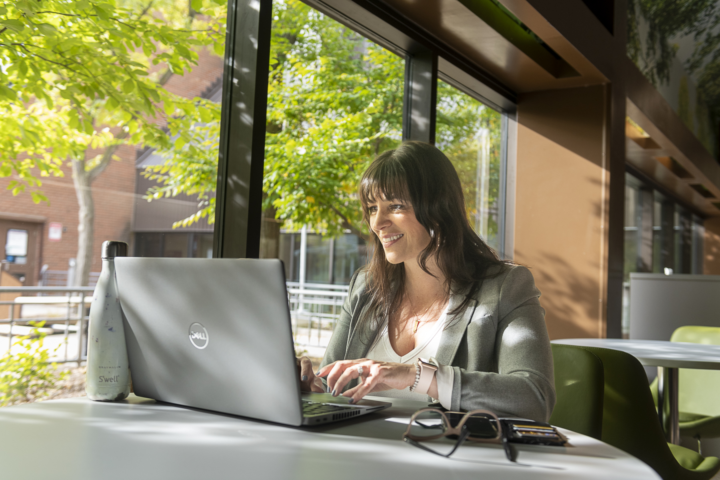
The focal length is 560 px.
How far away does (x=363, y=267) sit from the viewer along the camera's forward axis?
70.5 inches

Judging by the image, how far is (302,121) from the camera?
8.59 ft

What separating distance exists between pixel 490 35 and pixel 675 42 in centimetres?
436

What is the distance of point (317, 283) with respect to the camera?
109 inches

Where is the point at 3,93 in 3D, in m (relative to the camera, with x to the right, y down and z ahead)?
(-0.95, -0.39, 1.50)

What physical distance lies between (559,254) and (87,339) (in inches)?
143

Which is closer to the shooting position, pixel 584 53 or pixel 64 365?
pixel 64 365

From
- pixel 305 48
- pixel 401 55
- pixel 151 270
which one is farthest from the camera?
pixel 401 55

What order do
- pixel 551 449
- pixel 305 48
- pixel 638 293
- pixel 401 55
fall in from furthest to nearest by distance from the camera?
pixel 638 293 → pixel 401 55 → pixel 305 48 → pixel 551 449

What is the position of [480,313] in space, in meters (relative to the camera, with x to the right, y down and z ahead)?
(0.29, 0.17, 1.34)

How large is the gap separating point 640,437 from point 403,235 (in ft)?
3.09

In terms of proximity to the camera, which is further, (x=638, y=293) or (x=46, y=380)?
(x=638, y=293)

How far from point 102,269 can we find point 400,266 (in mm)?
844

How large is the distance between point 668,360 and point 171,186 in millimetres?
1867

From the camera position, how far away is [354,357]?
4.93ft

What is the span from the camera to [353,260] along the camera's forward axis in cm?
296

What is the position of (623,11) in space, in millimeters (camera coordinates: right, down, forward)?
(2034, -1762, 4355)

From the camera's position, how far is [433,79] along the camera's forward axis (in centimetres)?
314

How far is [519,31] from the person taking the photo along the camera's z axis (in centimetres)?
345

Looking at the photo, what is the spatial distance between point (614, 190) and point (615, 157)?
246 millimetres

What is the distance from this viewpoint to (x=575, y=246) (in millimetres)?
4117

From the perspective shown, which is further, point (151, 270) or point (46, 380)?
point (46, 380)

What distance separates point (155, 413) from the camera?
42.1 inches
